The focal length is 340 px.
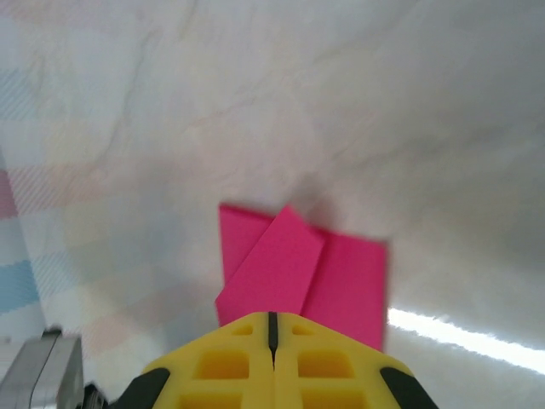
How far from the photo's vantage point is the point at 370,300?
0.129 meters

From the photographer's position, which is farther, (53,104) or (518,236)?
(53,104)

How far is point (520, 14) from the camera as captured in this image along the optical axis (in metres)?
0.082

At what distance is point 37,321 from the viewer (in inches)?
25.48

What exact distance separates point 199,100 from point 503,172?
138 mm

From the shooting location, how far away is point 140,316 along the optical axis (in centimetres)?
29.6

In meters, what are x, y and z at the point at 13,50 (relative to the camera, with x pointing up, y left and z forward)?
(0.179, 0.295, 0.384)

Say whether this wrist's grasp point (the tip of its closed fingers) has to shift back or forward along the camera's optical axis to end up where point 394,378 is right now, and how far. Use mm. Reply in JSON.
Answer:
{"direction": "back", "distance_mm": 34}

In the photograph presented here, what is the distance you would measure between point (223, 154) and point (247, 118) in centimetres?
2.6

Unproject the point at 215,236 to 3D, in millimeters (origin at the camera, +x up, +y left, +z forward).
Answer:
(-17, 30, 191)

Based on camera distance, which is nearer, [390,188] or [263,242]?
[390,188]

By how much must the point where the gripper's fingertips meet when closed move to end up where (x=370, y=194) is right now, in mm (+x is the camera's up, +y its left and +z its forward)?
(39, -35, 27)

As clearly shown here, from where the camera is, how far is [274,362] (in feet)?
0.211

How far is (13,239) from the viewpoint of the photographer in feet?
2.003

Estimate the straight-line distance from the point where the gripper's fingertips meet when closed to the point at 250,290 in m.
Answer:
0.087

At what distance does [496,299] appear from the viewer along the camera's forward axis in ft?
0.326

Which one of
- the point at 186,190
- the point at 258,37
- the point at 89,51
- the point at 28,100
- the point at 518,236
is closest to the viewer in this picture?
the point at 518,236

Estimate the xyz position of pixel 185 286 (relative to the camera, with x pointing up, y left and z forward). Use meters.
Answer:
(-0.055, 0.057, 0.227)

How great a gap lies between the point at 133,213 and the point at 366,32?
213 mm

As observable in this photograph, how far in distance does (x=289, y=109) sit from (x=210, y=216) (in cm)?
8.1

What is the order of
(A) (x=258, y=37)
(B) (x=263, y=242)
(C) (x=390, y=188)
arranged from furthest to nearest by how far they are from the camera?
(B) (x=263, y=242)
(A) (x=258, y=37)
(C) (x=390, y=188)

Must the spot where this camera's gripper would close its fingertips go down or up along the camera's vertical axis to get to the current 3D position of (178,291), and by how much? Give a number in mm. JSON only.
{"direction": "down", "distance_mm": 26}

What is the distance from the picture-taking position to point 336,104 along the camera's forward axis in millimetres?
121

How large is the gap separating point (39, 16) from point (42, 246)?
343mm

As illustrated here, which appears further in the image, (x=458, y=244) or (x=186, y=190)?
(x=186, y=190)

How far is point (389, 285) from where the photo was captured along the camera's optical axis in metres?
0.122
